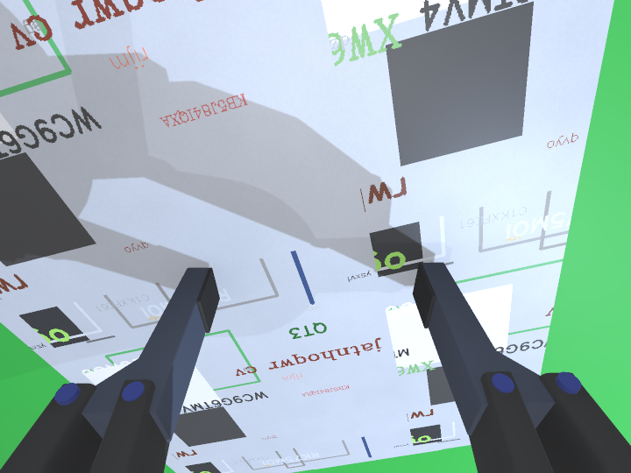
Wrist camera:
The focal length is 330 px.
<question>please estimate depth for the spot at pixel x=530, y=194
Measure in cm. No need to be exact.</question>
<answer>11 centimetres</answer>
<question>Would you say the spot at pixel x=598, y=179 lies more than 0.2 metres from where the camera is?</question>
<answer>no</answer>
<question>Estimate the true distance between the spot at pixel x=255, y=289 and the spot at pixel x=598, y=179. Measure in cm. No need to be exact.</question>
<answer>12 centimetres</answer>
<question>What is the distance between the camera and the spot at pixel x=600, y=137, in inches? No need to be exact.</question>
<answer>4 inches</answer>
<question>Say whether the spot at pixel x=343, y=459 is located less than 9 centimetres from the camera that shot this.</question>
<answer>no</answer>
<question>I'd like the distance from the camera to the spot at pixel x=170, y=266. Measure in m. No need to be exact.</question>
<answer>0.12 metres</answer>
